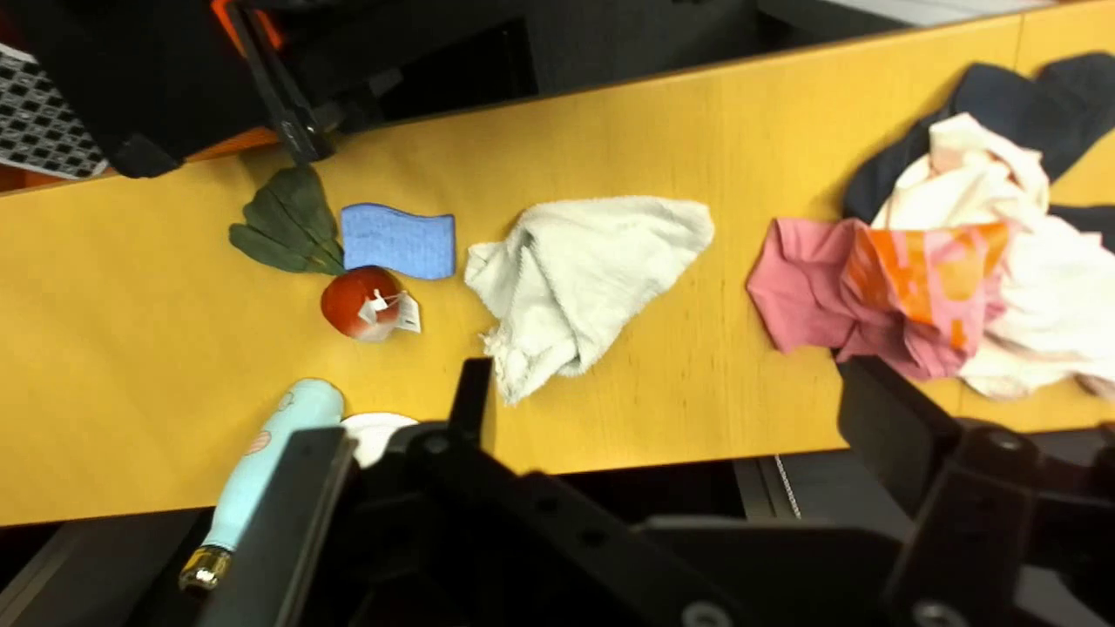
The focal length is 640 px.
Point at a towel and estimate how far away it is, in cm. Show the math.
Position in the image: (598, 253)
Endpoints: (496, 317), (710, 220)
Size in the image = √((710 - 496)² + (317 - 220)²) = 235 px
True size ≈ 23.4 cm
Distance from the camera = focal length · true size / size in the image = 640 · 23.4 / 235 = 63.7 cm
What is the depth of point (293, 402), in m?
0.730
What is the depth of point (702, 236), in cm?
61.7
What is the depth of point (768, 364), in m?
0.705
